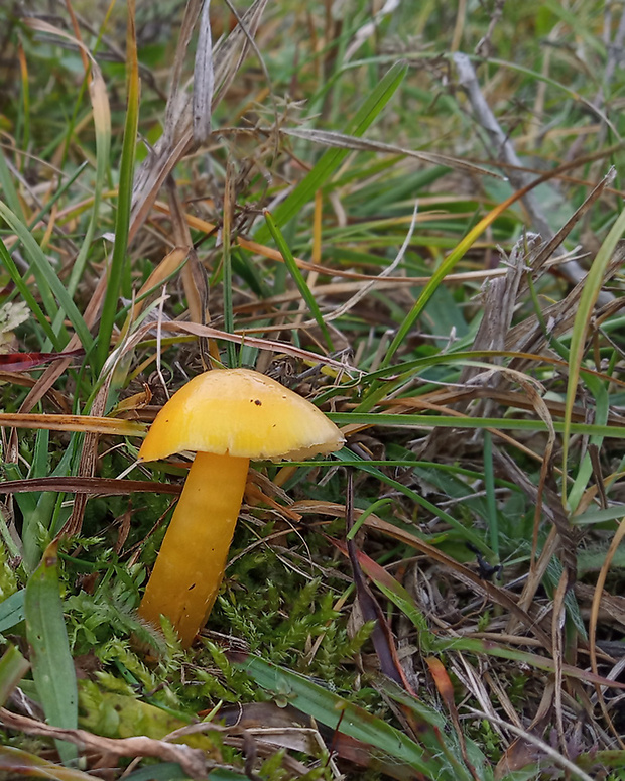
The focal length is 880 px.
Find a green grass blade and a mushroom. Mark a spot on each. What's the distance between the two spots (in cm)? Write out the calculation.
Green grass blade: at (121, 203), depth: about 17.3 cm
Mushroom: at (220, 478), depth: about 16.5 cm
Gap in the image plane: about 5.7 cm
Depth gap = 17.3 - 16.5 = 0.8 cm
Total distance = sqrt(gap in the image plane^2 + depth gap^2) = sqrt(5.7^2 + 0.8^2) = 5.8 cm
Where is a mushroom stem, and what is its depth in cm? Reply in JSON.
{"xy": [196, 545], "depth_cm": 16.7}
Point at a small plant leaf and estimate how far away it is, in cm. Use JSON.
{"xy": [50, 649], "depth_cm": 15.0}
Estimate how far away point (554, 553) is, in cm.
18.8
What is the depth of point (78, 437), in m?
0.18
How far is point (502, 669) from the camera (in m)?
0.18
